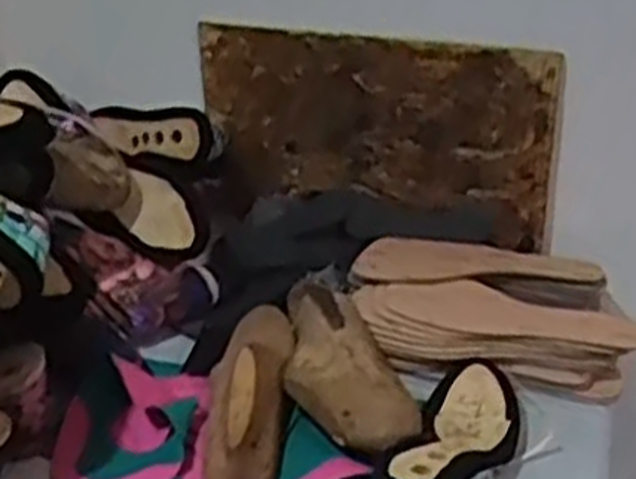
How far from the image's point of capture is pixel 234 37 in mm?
972

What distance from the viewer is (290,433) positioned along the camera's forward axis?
33.11 inches

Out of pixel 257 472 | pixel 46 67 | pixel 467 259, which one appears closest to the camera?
pixel 257 472

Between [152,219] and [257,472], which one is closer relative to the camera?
[257,472]

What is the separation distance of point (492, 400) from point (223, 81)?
41.4 cm

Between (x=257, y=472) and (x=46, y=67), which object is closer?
(x=257, y=472)

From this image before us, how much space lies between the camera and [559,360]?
0.861 meters

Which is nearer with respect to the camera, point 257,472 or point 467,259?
point 257,472

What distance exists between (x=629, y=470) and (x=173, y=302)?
0.553 m

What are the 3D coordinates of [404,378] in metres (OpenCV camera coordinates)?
(0.079, 0.126, 0.902)

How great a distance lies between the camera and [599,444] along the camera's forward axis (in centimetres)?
84.8

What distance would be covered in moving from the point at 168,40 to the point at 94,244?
21.7cm

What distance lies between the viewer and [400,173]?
989 mm

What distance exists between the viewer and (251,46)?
3.181 ft

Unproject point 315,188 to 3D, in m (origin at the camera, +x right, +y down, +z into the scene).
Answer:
(-0.002, -0.053, 1.030)

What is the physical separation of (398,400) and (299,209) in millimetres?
306

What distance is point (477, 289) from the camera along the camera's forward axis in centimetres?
91.0

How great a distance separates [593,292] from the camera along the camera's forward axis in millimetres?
920

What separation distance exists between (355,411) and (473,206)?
0.918 ft

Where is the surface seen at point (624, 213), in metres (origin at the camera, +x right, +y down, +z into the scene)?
(0.307, -0.026, 0.981)

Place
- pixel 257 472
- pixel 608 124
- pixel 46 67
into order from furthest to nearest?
pixel 46 67, pixel 608 124, pixel 257 472

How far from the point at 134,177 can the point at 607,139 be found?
436 millimetres

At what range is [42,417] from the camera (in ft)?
2.695
